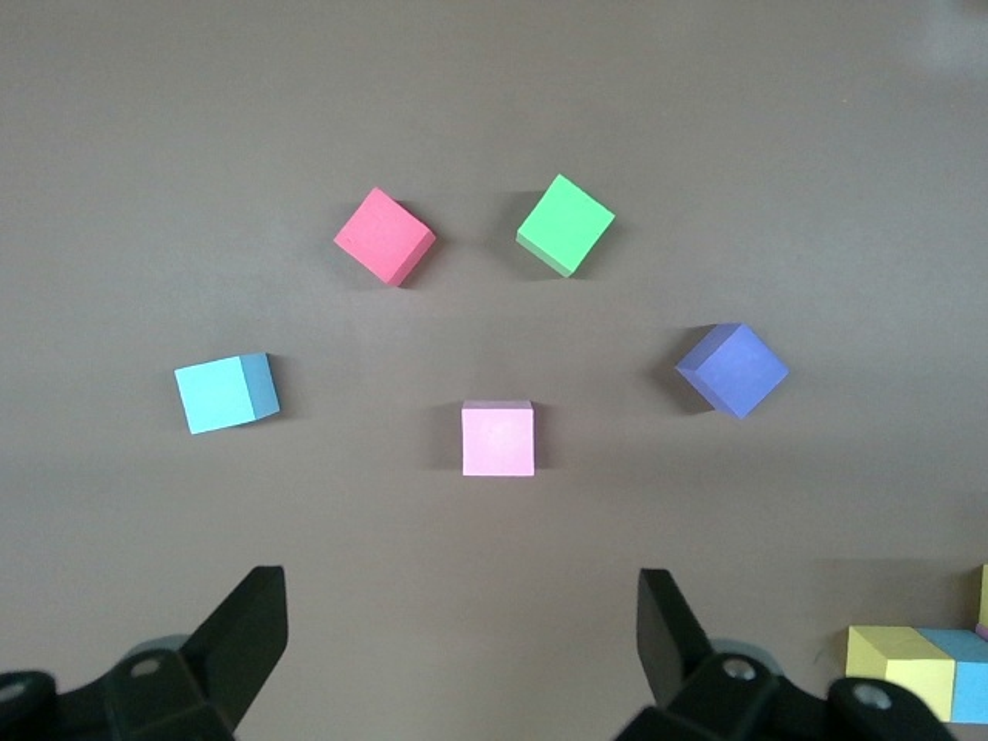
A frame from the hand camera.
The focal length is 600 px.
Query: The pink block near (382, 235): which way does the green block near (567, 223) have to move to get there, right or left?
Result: left
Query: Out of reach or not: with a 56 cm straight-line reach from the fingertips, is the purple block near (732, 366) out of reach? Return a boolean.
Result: false
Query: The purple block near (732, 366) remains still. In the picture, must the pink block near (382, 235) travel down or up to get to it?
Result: down
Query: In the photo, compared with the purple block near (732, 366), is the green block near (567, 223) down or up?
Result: up
